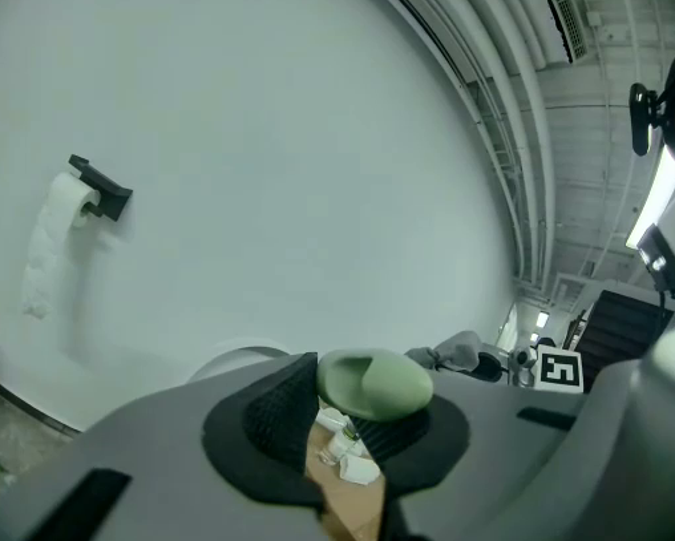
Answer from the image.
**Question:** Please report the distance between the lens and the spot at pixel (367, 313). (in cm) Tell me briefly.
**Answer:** The depth is 90.4 centimeters.

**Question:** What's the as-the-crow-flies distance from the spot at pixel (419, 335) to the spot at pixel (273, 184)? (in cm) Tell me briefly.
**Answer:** Close to 119.4 centimeters.

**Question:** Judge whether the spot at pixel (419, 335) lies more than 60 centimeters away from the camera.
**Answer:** Yes

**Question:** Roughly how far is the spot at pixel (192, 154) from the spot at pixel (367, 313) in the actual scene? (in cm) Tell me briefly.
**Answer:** roughly 87.9 centimeters

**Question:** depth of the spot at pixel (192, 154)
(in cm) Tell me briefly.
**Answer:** It's roughly 41.9 centimeters from the lens.

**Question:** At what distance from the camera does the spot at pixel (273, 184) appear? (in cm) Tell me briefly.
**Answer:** 55.9 centimeters, roughly.

